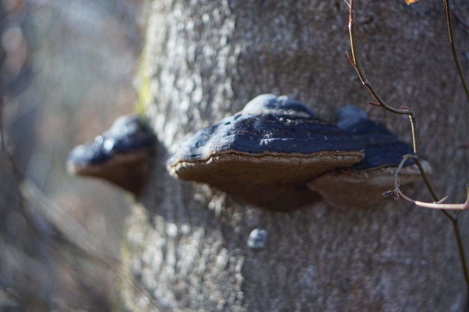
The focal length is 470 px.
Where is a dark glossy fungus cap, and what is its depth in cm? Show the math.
Location: (266, 153)
Edges: (168, 161), (359, 146)
Span in the image = sqrt((359 - 168)**2 + (161 - 146)**2) = 192 px
Actual span ~ 16.0 cm
Distance = focal length * actual span / span in the image = 470 * 16.0 / 192 = 39.2 cm
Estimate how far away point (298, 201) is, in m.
0.463
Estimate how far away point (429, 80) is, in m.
0.479
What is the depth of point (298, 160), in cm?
36.8
